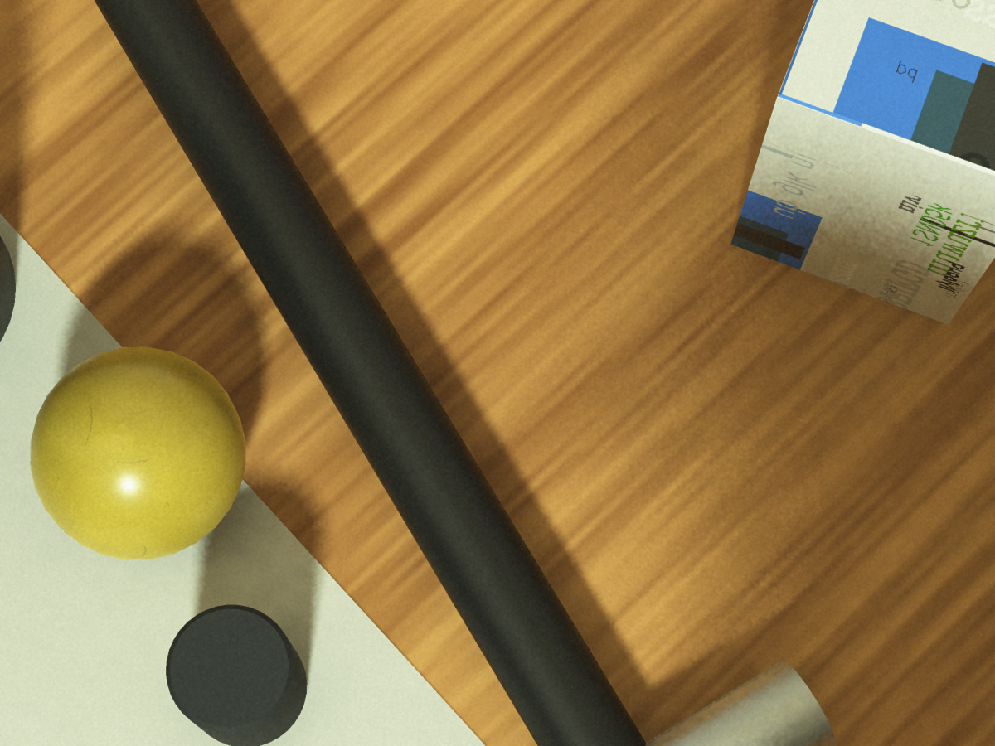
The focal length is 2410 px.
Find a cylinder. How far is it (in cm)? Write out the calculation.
Location: (236, 675)
Edge pixels: (192, 721), (282, 631)
Size in pixels = √((282 − 192)² + (721 − 631)²) = 127 px
Real size ≈ 3.2 cm
Distance = focal length × real size ÷ size in pixels = 2410 × 3.2 ÷ 127 = 60.7 cm
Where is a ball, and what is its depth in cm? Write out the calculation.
Location: (138, 453)
Edge pixels: (30, 453), (245, 453)
Size in pixels = 245 − 30 = 215 px
Real size ≈ 5.6 cm
Distance = focal length × real size ÷ size in pixels = 2410 × 5.6 ÷ 215 = 62.8 cm
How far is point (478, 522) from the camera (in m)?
0.638
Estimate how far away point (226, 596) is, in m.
0.659
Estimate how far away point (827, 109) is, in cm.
56.5
